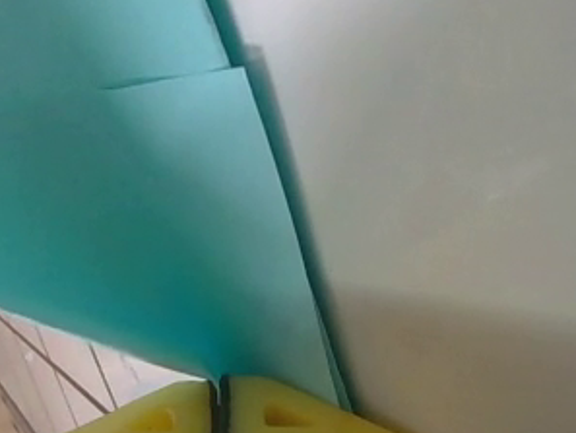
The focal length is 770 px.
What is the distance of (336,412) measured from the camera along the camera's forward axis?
8.2 centimetres

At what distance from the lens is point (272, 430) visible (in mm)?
78

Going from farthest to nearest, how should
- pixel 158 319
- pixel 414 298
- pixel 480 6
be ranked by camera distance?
1. pixel 158 319
2. pixel 414 298
3. pixel 480 6

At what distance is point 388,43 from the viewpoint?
5.7 centimetres

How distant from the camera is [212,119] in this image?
3.03 inches

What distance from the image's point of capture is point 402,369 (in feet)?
0.249

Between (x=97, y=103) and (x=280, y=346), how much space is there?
0.034 m

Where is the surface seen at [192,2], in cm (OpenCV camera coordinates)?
(-0.9, -2.1, 7.4)

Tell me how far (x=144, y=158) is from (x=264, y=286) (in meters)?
0.019

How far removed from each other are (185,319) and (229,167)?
21mm

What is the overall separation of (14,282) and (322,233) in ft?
0.111

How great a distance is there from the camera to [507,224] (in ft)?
0.182

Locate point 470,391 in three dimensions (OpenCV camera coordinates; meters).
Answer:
(0.015, 0.014, 0.068)

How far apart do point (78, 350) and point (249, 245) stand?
6.56 inches

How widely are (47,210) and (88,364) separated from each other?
0.158 metres

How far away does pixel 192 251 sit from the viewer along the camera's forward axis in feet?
0.281

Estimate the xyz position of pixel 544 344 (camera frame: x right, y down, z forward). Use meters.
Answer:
(0.018, 0.009, 0.058)

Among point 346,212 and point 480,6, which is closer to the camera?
point 480,6

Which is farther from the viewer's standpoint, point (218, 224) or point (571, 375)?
point (218, 224)

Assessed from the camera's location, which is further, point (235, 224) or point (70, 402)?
point (70, 402)

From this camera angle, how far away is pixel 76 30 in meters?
0.075

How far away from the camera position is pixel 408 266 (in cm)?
6.8

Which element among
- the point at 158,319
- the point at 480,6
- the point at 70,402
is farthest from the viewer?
the point at 70,402
